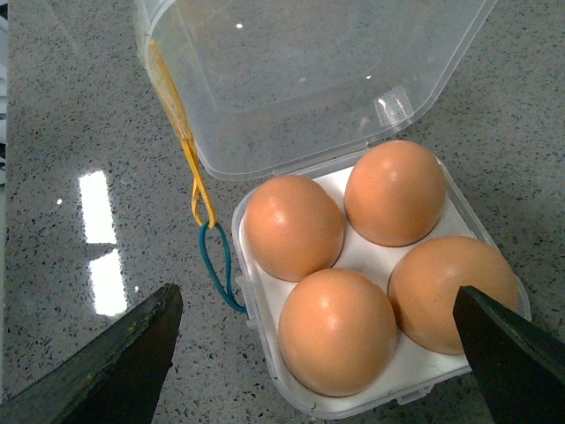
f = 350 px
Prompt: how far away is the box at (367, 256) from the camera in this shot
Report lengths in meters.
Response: Roughly 0.148 meters from the viewpoint.

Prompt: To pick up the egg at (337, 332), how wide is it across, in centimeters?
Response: That'd be about 4.2 centimeters.

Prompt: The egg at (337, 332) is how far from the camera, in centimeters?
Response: I'd say 11.2 centimeters.

